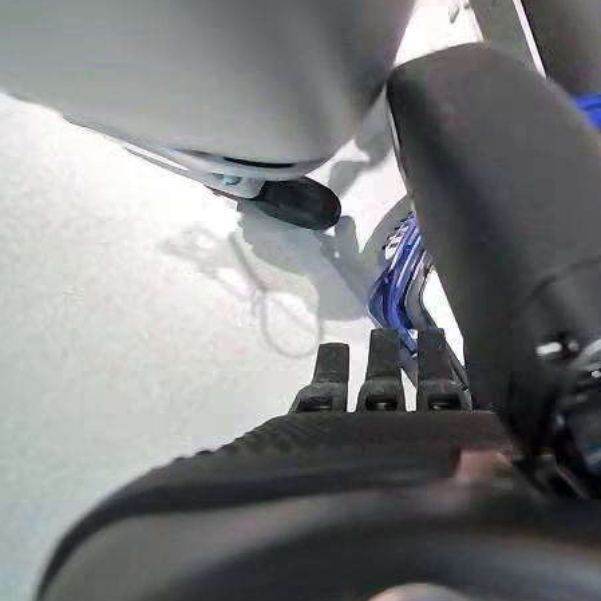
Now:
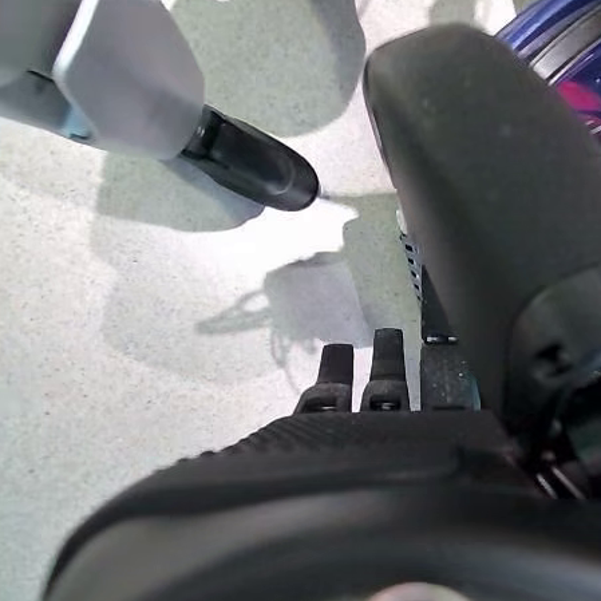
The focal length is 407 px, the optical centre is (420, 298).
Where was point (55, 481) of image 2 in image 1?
[108, 480]
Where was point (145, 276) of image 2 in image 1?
[106, 309]
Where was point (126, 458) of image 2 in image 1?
[155, 445]
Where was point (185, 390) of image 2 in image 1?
[178, 381]
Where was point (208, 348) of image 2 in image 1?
[181, 345]
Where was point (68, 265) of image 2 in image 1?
[41, 323]
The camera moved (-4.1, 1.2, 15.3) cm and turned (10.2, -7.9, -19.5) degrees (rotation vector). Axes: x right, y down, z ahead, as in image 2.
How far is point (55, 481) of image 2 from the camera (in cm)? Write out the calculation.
In image 1: (108, 480)
Lens distortion: small
Corrected for the turn = (108, 480) rotated by (-10.2, 7.9, 19.5) degrees = (119, 442)
Disparity in x = 119 - 55 = 64 px
Pixels from centre = 119 - 420 = -301 px
Depth = (focal length * move right - pixels from centre * move ahead) / disparity = (407 * (-4.1) - (-301) * 15.3) / 64 = (-1668.7 - (-4605.3)) / 64 = 2936.6 / 64 = 45.9 cm
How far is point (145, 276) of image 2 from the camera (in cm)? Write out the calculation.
In image 1: (106, 309)
Lens distortion: small
Corrected for the turn = (106, 309) rotated by (-10.2, 7.9, 19.5) degrees = (188, 289)
Disparity in x = 188 - 145 = 43 px
Pixels from centre = 188 - 420 = -232 px
Depth = (focal length * move right - pixels from centre * move ahead) / disparity = (407 * (-4.1) - (-232) * 15.3) / 43 = (-1668.7 - (-3549.6)) / 43 = 1880.9 / 43 = 43.7 cm
